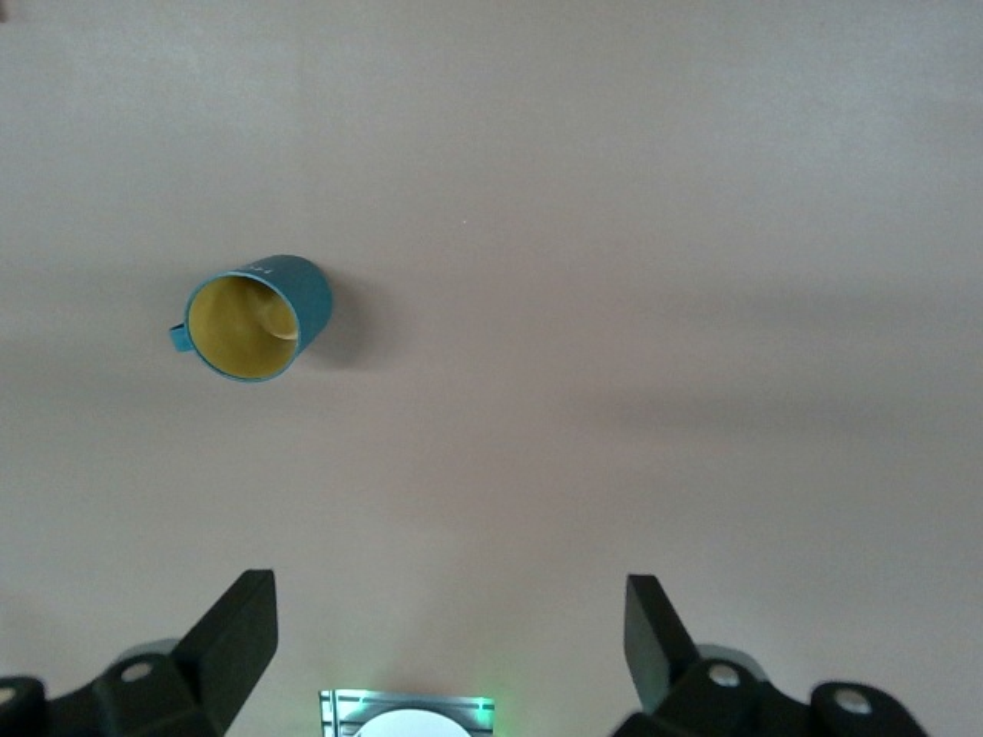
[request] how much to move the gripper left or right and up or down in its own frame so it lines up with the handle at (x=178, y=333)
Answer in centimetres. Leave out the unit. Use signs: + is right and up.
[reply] [-22.0, 5.5]
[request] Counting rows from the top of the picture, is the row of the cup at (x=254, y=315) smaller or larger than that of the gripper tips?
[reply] Smaller
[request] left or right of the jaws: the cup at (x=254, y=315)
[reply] left
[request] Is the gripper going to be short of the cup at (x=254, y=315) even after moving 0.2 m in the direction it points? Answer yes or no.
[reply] Yes
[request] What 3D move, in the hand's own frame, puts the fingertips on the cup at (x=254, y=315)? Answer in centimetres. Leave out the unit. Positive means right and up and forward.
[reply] [-19.3, 6.7, 35.7]
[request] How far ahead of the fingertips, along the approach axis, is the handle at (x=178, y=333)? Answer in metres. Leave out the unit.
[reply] 0.283
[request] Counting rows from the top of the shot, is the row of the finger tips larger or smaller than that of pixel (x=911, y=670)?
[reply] Smaller
